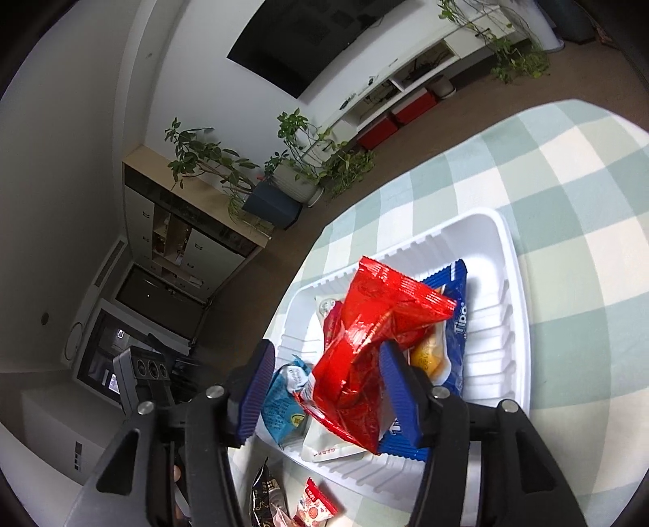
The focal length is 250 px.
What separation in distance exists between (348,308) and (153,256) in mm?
4749

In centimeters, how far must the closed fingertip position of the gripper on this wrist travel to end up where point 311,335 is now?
19.9

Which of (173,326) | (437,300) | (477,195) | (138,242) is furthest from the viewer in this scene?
(173,326)

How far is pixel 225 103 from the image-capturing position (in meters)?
1.734

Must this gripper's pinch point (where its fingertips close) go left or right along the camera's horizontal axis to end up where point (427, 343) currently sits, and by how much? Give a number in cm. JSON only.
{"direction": "right", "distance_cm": 5.7}

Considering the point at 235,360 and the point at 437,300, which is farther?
the point at 235,360

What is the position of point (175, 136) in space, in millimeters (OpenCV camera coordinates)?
(-1465, -1428, 1810)

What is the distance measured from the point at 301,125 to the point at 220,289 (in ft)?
11.019

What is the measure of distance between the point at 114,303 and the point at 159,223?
2.335m

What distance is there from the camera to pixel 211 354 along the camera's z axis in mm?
2951

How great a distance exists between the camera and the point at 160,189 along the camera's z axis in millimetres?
2340

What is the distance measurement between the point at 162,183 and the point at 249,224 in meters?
1.206

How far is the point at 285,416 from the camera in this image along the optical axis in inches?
8.52

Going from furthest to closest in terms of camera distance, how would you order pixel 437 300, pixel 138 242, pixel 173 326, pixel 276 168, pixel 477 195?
pixel 173 326 → pixel 138 242 → pixel 276 168 → pixel 477 195 → pixel 437 300

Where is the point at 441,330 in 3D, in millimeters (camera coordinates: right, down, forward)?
(67, 28, 132)

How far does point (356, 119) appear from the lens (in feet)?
5.644

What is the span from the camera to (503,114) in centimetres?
81.7

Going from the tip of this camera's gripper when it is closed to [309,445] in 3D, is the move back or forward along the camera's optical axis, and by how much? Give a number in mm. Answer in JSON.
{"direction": "forward", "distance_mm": 43}

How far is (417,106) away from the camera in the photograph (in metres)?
1.436

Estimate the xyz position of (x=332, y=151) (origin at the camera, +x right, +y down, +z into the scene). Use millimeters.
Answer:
(56, -1107, 1910)

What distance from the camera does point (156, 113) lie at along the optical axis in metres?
1.749

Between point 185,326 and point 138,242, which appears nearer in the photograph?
point 138,242

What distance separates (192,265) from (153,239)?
823 millimetres

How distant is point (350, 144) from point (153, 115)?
2.178 meters

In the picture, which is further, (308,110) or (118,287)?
(118,287)

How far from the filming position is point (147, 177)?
7.102ft

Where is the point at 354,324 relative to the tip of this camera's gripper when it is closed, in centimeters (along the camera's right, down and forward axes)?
(1.5, -1.3, 1.2)
